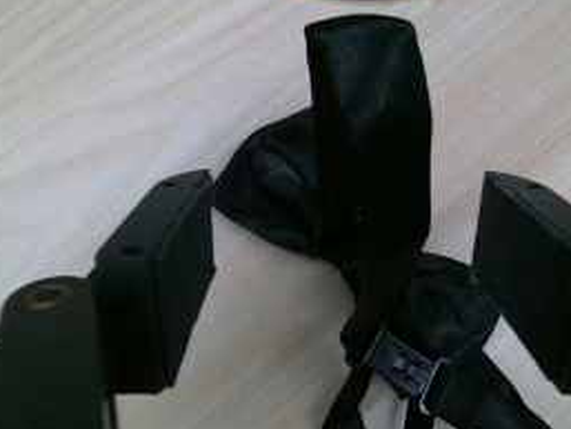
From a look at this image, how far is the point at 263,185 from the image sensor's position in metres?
0.160

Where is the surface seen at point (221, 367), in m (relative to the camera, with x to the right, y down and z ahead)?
(-0.021, 0.050, 0.160)

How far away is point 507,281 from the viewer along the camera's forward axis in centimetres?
9.5

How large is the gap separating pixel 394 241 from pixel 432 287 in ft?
0.220

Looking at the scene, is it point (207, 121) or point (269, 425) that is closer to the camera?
point (269, 425)

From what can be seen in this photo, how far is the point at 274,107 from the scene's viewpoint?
0.176m

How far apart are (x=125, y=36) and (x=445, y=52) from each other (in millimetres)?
121

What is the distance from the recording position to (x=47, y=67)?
18.3cm

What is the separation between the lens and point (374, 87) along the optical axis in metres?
0.076

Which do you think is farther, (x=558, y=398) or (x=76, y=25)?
(x=76, y=25)

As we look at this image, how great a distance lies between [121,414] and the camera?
15.8cm

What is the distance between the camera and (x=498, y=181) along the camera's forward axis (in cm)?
9.9

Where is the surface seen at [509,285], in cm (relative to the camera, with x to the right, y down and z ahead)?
(4.5, 1.4, 9.4)

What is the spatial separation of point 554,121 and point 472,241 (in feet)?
0.184

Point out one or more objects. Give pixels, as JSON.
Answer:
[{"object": "black satin bow tie", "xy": [365, 163]}]

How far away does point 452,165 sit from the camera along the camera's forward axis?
16.9 cm

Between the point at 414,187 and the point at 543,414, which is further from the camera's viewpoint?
the point at 543,414

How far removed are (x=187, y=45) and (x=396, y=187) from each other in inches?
5.02
